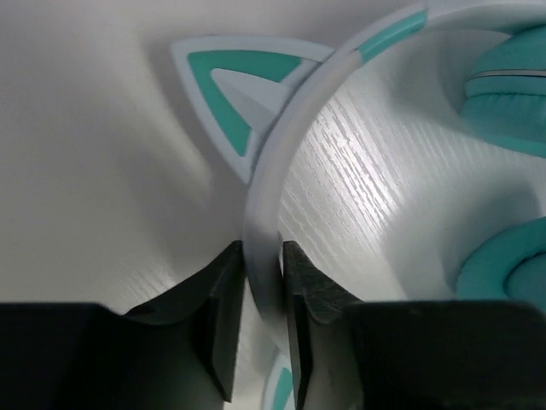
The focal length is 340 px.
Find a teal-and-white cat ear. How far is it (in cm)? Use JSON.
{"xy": [240, 79], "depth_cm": 11.9}
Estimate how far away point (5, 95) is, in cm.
11.6
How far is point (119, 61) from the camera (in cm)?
12.1
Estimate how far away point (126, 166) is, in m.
0.131
